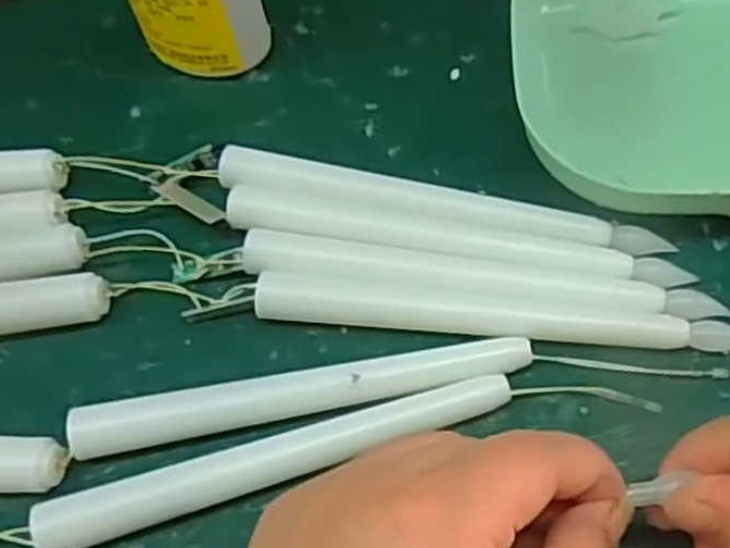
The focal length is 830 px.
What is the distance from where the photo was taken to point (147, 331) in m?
0.318

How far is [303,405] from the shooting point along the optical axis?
0.286 m

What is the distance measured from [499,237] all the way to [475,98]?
8.0 centimetres

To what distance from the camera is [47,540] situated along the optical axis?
268 mm

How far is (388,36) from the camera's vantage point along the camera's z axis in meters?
0.385

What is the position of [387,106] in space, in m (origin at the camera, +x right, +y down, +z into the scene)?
(0.010, -0.073, 0.362)

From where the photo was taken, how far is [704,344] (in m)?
0.281

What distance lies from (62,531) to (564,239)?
0.193 meters

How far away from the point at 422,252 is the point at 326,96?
99 mm

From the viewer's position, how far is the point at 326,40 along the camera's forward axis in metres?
0.389

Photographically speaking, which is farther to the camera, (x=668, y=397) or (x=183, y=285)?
(x=183, y=285)

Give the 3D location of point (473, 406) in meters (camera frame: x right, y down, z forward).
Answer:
(0.037, 0.045, 0.279)

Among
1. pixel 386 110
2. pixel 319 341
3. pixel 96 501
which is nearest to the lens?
pixel 96 501

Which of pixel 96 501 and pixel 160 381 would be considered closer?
pixel 96 501

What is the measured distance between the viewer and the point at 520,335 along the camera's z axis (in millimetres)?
288

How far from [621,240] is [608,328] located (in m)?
0.038

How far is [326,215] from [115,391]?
97 millimetres

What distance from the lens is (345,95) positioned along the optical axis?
1.209ft

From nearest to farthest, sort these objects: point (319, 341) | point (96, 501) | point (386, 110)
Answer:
point (96, 501)
point (319, 341)
point (386, 110)

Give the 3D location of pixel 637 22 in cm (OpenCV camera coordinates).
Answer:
(12.0, -11.1, 35.5)

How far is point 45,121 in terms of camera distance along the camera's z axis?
1.244 feet

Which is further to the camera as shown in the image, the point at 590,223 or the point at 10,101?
the point at 10,101
